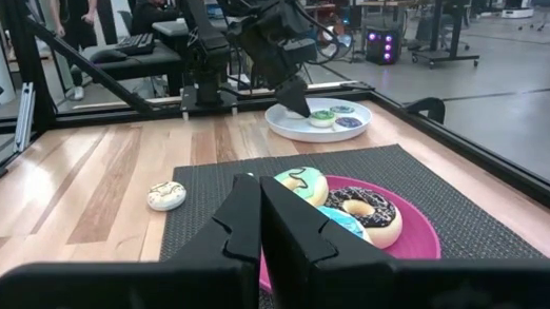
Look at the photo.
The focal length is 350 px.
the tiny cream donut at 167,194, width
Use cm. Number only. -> 4.7
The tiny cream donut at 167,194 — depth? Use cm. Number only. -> 43.0
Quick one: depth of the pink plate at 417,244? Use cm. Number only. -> 31.3
